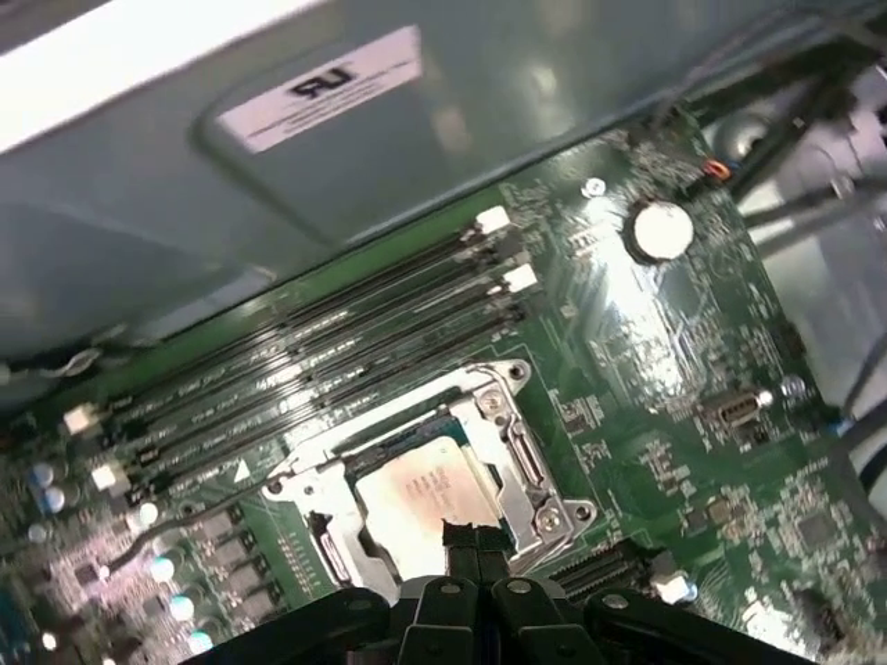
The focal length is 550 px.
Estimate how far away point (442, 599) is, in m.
0.104
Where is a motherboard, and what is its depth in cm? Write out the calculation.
Position in the image: (561, 363)
Edge pixels: (59, 394), (816, 388)
Size in the image = √((816 − 59)² + (394 − 388)²) = 757 px
Actual size ≈ 27.3 cm
Depth = focal length × actual size ÷ size in the image = 550 × 27.3 ÷ 757 = 19.8 cm
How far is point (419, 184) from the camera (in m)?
0.161
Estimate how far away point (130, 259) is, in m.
0.117
